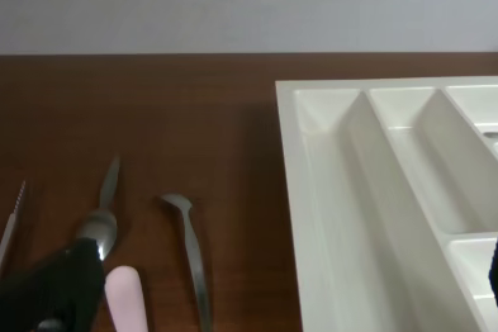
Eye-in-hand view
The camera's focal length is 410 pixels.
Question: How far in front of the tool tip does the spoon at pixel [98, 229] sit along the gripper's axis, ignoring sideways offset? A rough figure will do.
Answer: approximately 16 cm

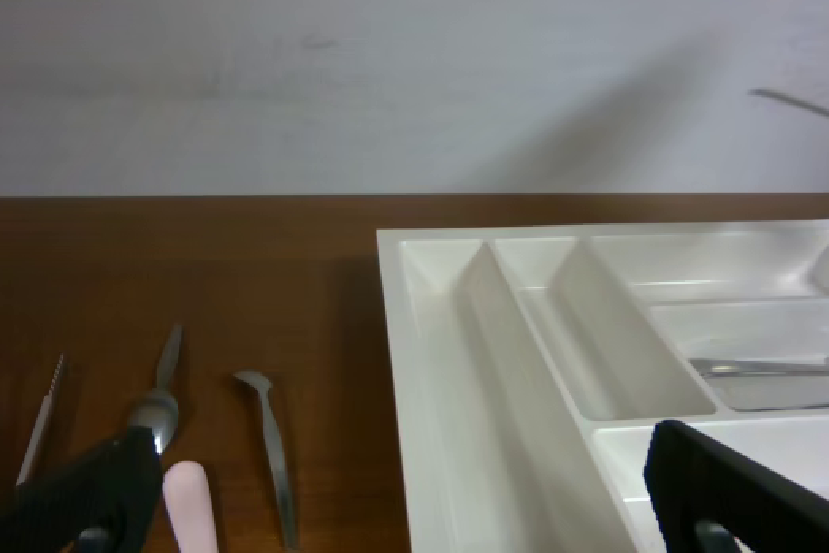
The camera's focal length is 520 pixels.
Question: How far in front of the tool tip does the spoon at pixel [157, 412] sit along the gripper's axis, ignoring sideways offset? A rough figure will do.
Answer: approximately 17 cm

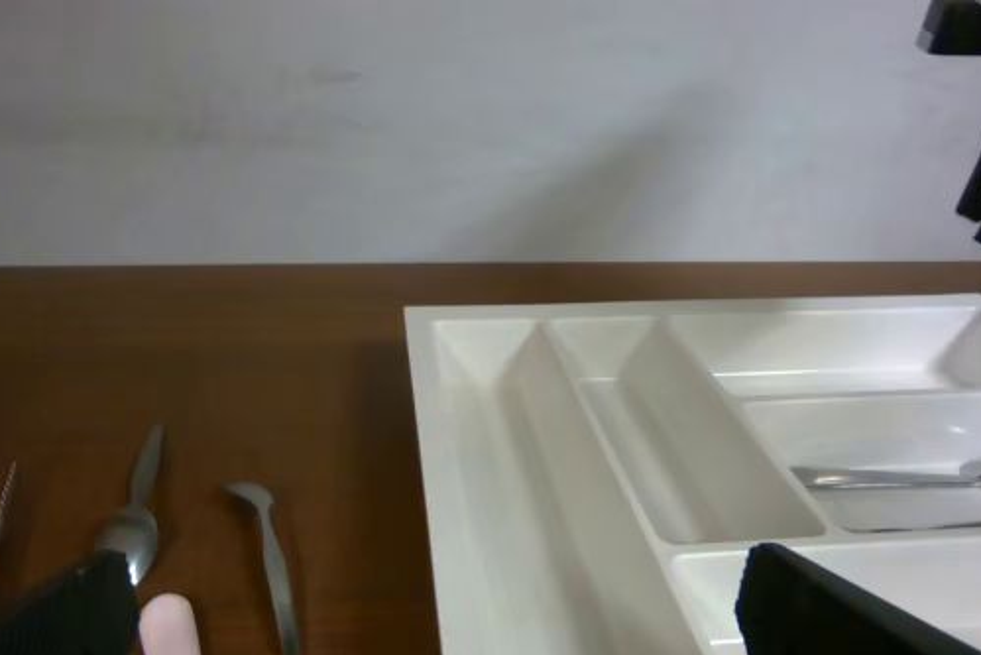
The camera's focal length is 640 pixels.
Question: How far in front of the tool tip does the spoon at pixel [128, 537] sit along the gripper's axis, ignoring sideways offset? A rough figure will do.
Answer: approximately 16 cm

